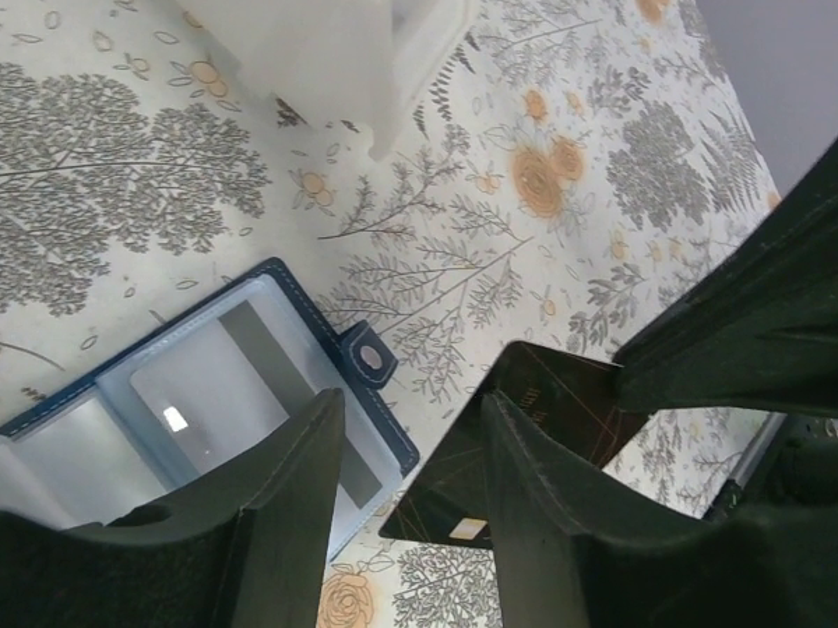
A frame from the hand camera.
Question: Suppose the right side of the image were blacked out. Would the dark card at pixel (556,384) be hidden?
Answer: yes

Question: Suppose the dark card at pixel (556,384) moved straight down the image without any sideways drift. Would it end up in the left half of the frame?
Answer: no

